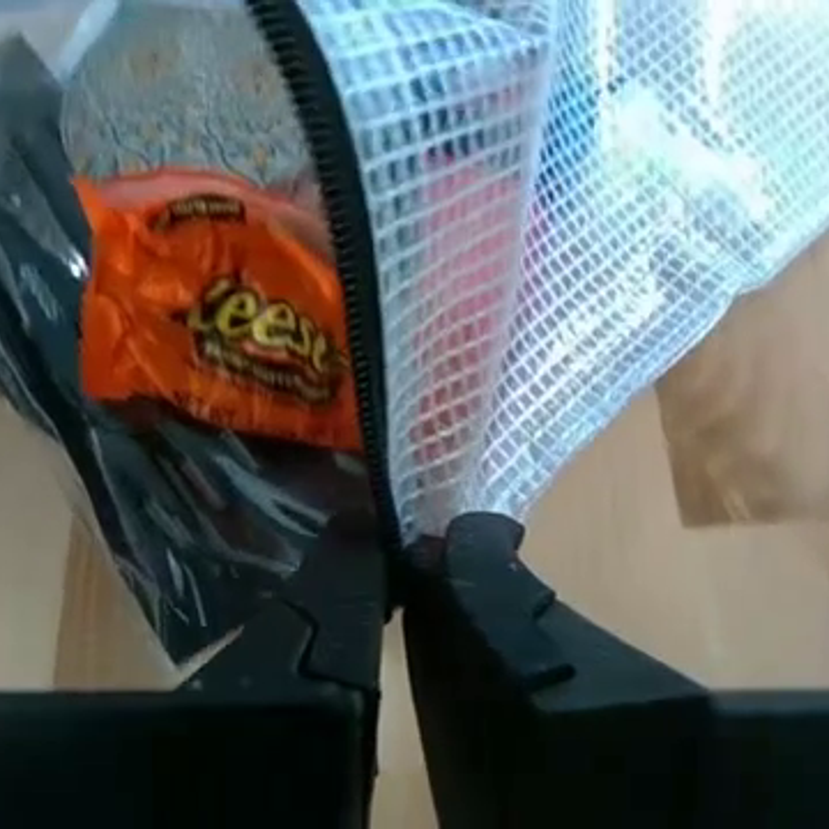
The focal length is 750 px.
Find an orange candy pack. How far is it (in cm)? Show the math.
Pixel: (210, 302)
Opposite edges: (215, 175), (219, 424)
Size in the image = sqrt((219 - 215)**2 + (424 - 175)**2) = 249 px
Physical size ~ 4.5 cm
Depth = focal length * physical size / size in the image = 750 * 4.5 / 249 = 13.6 cm
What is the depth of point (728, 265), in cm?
16.8
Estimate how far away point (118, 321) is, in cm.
14.0
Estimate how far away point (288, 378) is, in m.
0.136
